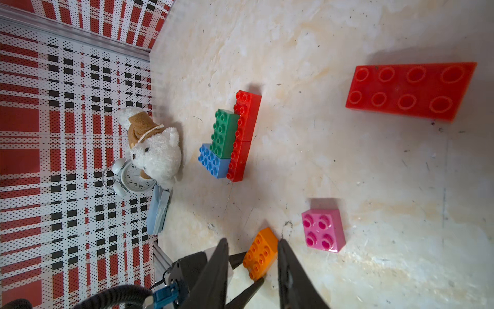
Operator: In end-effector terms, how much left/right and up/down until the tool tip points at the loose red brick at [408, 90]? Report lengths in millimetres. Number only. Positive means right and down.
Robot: 110, -70
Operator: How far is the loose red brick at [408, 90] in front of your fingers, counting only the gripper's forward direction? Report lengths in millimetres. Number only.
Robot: 63
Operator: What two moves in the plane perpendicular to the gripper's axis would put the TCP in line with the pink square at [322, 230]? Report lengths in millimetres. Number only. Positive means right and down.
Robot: 69, 46
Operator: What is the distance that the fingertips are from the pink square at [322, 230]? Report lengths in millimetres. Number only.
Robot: 98
